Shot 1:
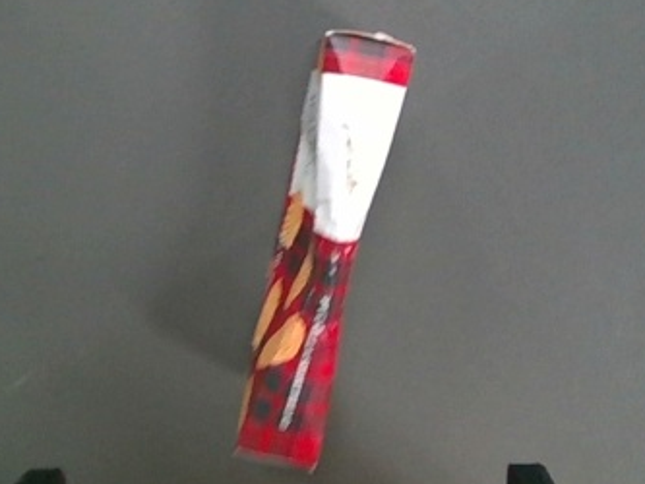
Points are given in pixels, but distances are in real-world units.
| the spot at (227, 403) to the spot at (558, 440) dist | 21.2 cm |
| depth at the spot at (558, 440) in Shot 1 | 47.7 cm |
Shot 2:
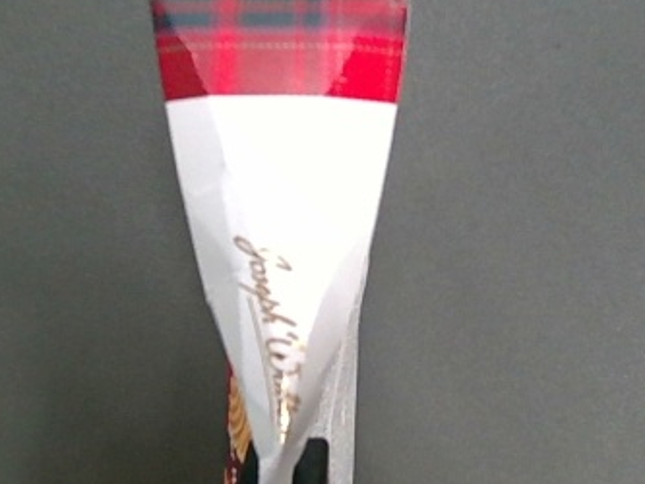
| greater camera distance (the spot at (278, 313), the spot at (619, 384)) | the spot at (619, 384) |
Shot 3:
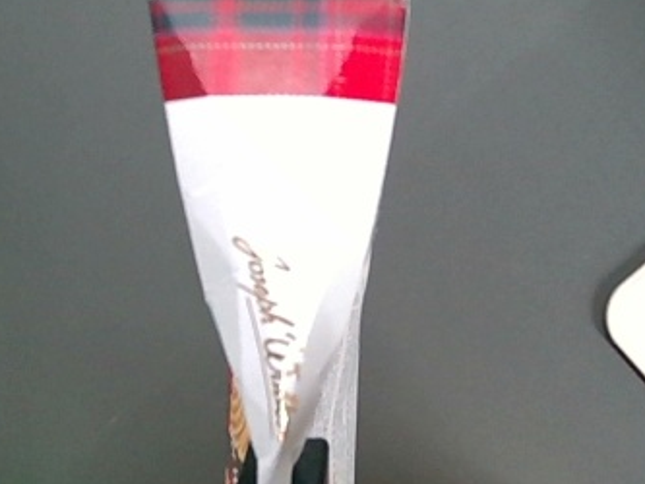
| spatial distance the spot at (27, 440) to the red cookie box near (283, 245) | 57.8 cm |
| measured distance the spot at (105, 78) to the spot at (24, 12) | 8.0 cm |
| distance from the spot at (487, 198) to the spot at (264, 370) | 48.1 cm |
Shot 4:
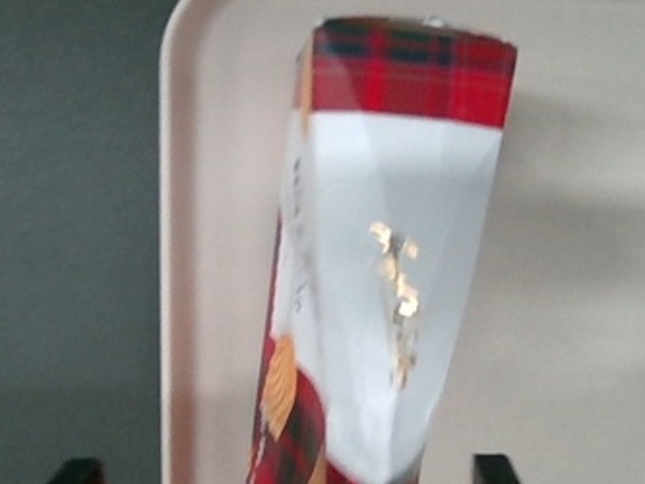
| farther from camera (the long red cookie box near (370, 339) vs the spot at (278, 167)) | the spot at (278, 167) |
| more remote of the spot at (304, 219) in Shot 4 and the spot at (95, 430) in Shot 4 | the spot at (95, 430) in Shot 4 |
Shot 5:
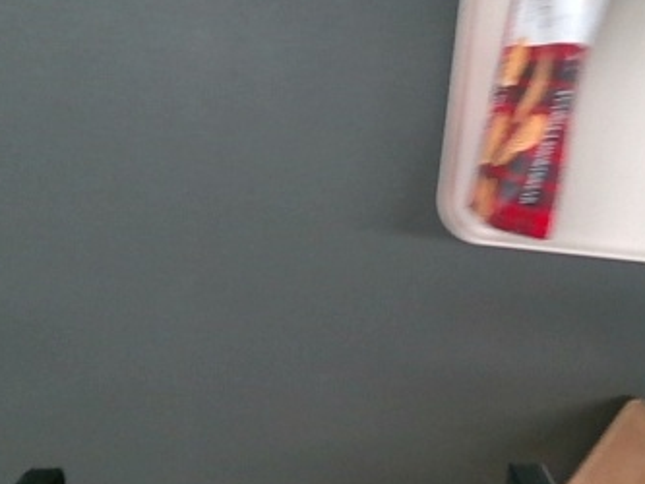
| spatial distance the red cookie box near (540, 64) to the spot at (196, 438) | 40.0 cm |
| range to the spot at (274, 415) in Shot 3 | 12.9 cm |
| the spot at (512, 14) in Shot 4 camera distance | 24.1 cm |
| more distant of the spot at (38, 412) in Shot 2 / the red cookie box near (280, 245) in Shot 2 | the spot at (38, 412) in Shot 2 |
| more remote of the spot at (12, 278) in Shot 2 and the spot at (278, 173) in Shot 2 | the spot at (12, 278) in Shot 2 |
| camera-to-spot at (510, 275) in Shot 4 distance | 25.4 cm |
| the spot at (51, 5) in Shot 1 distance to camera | 42.5 cm |
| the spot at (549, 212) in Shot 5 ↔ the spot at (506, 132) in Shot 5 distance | 6.5 cm |
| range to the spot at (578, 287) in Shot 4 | 25.5 cm |
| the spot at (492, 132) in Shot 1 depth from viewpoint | 44.0 cm |
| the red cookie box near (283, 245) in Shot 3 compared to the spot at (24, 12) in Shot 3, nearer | the red cookie box near (283, 245) in Shot 3 |
